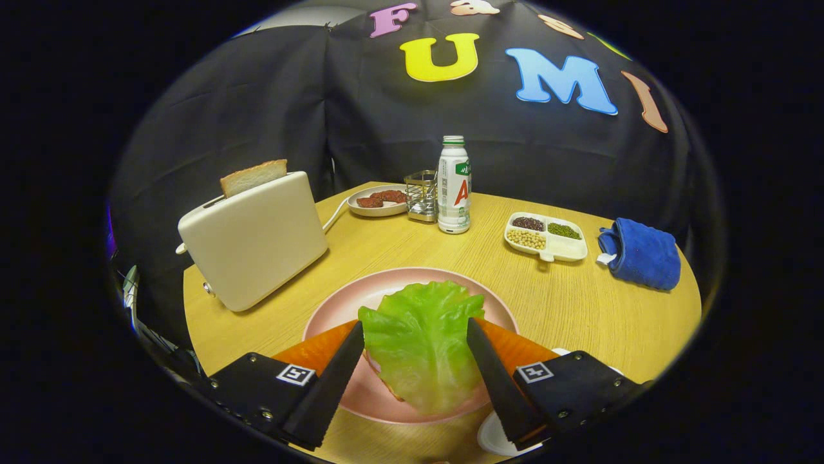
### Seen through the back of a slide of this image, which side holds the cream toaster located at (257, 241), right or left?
right

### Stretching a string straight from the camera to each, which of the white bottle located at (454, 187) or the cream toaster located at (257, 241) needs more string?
the white bottle

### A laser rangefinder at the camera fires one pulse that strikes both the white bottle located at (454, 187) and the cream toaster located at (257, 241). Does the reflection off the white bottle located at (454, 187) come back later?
yes

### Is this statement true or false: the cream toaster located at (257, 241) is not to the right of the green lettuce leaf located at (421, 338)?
true

